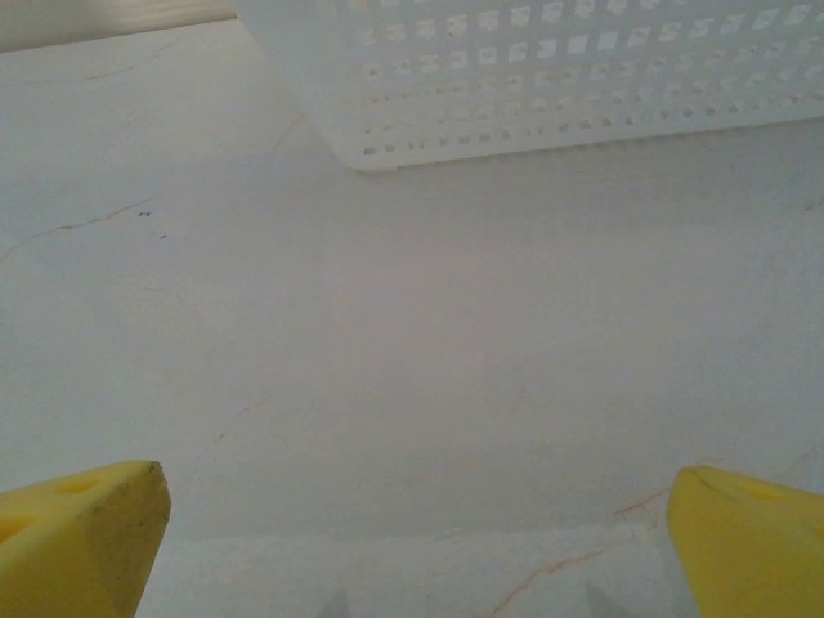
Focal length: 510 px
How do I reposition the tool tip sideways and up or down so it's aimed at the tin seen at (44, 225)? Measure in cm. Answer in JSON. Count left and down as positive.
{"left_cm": null, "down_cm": null}

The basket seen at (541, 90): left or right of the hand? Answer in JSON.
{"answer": "right"}

